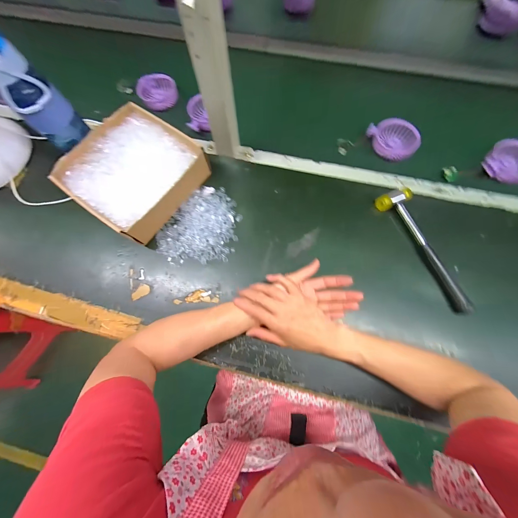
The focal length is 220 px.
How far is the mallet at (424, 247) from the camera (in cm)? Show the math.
Edge pixels: (384, 193), (472, 309)
Physical size ≈ 26.3 cm
Size in the image = √((472 − 384)² + (309 − 193)²) = 146 px
Distance = focal length × physical size ÷ size in the image = 220 × 26.3 ÷ 146 = 39.6 cm
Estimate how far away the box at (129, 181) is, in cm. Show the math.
Edge pixels: (174, 127), (93, 216)
Physical size ≈ 23.5 cm
Size in the image = √((174 − 93)² + (216 − 127)²) = 120 px
Distance = focal length × physical size ÷ size in the image = 220 × 23.5 ÷ 120 = 43.1 cm
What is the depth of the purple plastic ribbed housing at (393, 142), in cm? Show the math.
Edge pixels: (366, 136), (420, 136)
Physical size ≈ 12.1 cm
Size in the image = 420 − 366 = 54 px
Distance = focal length × physical size ÷ size in the image = 220 × 12.1 ÷ 54 = 49.3 cm
